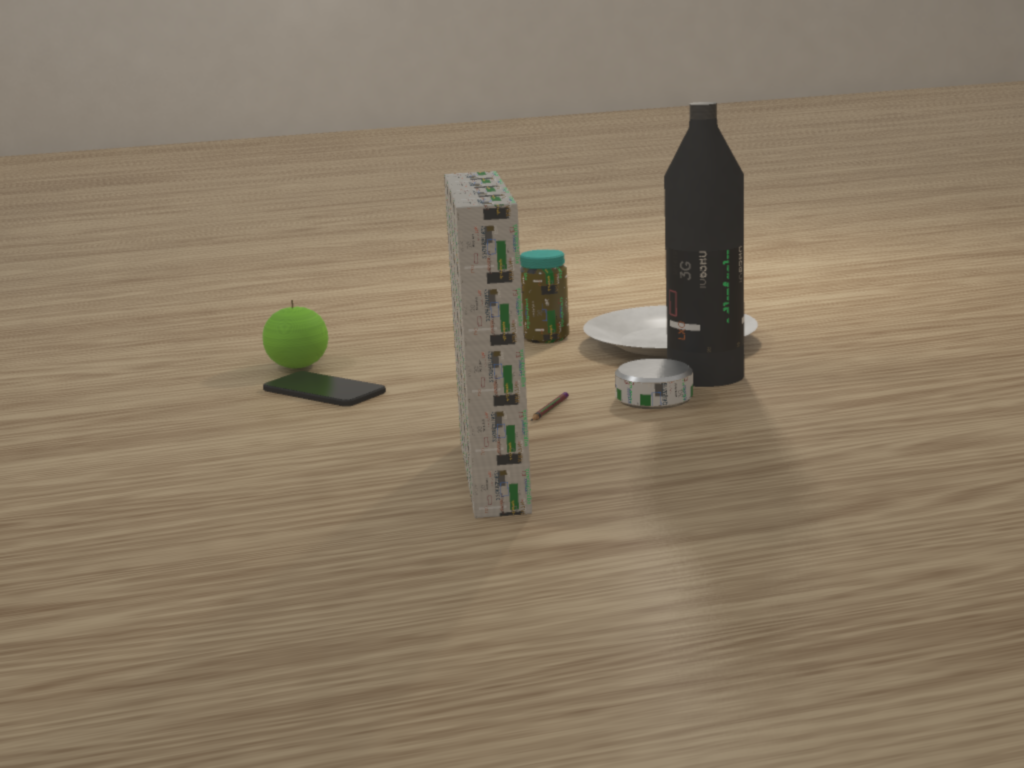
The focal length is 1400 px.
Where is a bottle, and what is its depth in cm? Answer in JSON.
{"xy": [705, 253], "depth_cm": 153.5}
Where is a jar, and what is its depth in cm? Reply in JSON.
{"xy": [544, 296], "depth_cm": 177.3}
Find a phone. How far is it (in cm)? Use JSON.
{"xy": [324, 388], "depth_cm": 161.8}
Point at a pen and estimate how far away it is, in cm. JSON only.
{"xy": [550, 406], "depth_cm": 151.7}
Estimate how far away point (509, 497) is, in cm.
122.8
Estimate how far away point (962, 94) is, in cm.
463.5
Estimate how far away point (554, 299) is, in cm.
177.7
